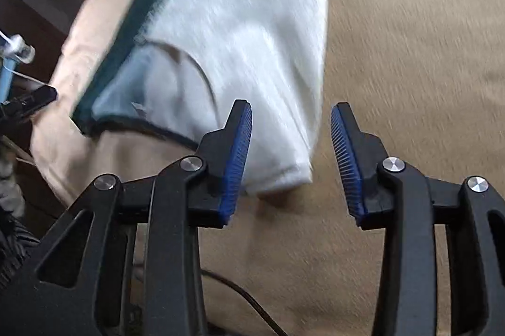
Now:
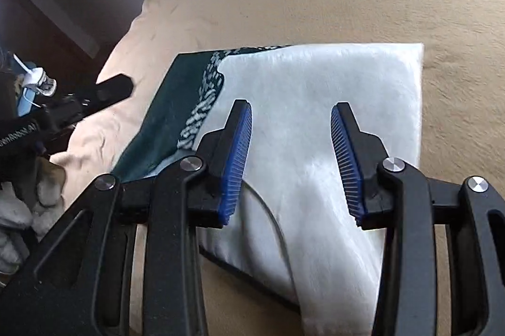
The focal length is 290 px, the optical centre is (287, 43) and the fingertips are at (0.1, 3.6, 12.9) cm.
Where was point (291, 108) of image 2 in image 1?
out of view
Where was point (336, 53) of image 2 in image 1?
out of view
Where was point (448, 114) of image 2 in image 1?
out of view
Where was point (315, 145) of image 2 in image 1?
[239, 18]
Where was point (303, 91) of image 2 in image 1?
out of view
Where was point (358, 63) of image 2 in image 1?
out of view
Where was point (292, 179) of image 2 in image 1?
[221, 45]
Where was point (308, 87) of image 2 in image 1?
out of view
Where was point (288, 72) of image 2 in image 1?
out of view
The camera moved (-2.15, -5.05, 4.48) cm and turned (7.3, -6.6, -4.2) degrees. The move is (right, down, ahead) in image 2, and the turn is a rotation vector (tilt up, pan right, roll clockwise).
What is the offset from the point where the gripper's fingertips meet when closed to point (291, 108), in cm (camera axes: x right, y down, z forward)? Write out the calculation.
Match in image 1: out of view, so can't triangulate
Depth by eye ≈ 18.7 cm
Right of the camera = (x − centre x) × depth / focal length = (291 − 287) × 18.7 / 290 = 0.3 cm
Down from the camera = (y − centre y) × depth / focal length = (108 − 43) × 18.7 / 290 = 4.2 cm
From the fingertips = (right, down, depth) − fingertips = (0.3, 4.2, 18.7) − (0.1, 3.6, 12.9) = (0.2, 0.6, 5.8) cm
Between the fingers? no
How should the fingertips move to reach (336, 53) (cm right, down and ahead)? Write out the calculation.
Match in image 1: out of view, so can't triangulate
Depth by eye ≈ 20.3 cm
Right of the camera = (x − centre x) × depth / focal length = (336 − 287) × 20.3 / 290 = 3.4 cm
Down from the camera = (y − centre y) × depth / focal length = (53 − 43) × 20.3 / 290 = 0.7 cm
From the fingertips = (right, down, depth) − fingertips = (3.4, 0.7, 20.3) − (0.1, 3.6, 12.9) = (3.3, -2.9, 7.4) cm
Between the fingers? no
